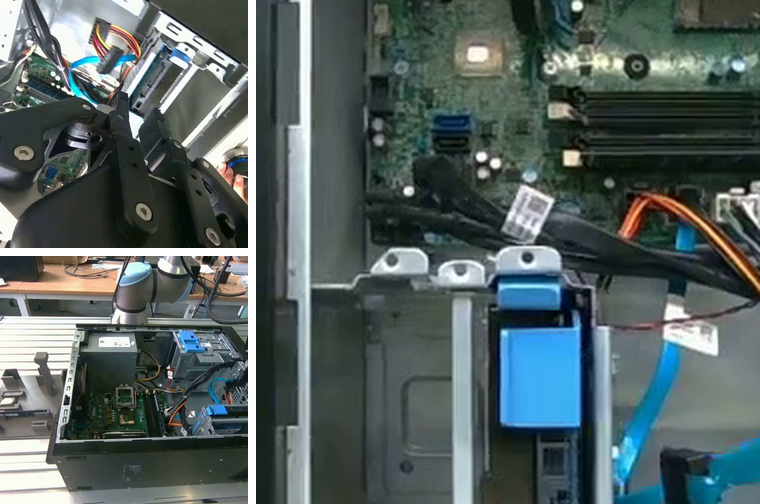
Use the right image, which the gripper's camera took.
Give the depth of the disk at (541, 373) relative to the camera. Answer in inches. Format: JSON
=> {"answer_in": 8.3}
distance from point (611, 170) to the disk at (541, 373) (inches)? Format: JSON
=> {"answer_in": 6.2}
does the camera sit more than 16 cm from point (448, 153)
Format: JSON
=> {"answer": true}
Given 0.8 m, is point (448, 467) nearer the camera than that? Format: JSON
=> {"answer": true}
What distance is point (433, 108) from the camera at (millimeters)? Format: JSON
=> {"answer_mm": 359}
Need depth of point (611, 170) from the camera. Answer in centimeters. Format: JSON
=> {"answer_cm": 34.9}
